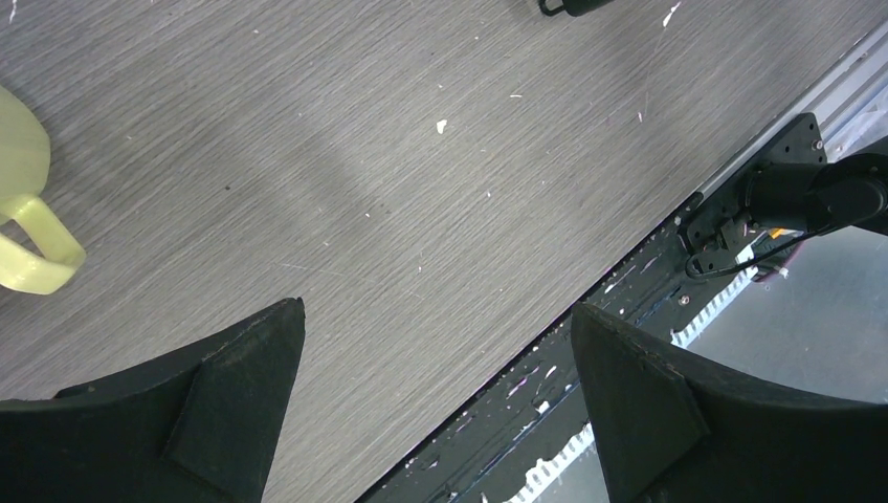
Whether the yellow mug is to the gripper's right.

nope

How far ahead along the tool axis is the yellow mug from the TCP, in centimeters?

2.3 centimetres

